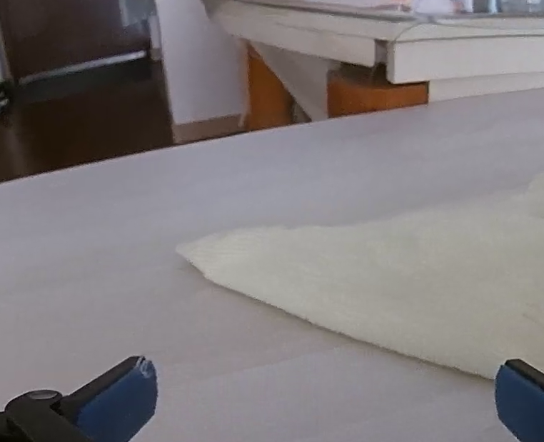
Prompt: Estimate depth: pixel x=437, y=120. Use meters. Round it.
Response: about 0.47 m

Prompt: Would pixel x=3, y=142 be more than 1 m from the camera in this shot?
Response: yes

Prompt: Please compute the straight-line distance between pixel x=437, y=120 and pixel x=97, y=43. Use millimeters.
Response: about 3150 mm

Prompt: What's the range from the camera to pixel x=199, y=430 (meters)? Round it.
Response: about 0.21 m

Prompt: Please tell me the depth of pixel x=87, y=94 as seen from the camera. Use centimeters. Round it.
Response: about 281 cm

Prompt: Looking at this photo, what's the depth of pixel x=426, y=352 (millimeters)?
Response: about 232 mm

